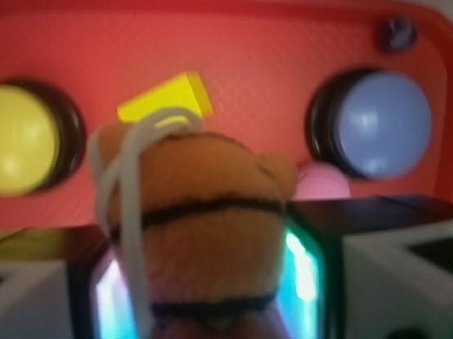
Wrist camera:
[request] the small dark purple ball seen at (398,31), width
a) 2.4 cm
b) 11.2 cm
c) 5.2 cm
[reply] a) 2.4 cm
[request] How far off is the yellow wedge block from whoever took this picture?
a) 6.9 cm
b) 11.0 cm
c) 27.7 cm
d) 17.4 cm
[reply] d) 17.4 cm
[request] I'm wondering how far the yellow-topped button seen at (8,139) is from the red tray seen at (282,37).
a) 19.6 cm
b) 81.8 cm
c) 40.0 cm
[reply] a) 19.6 cm
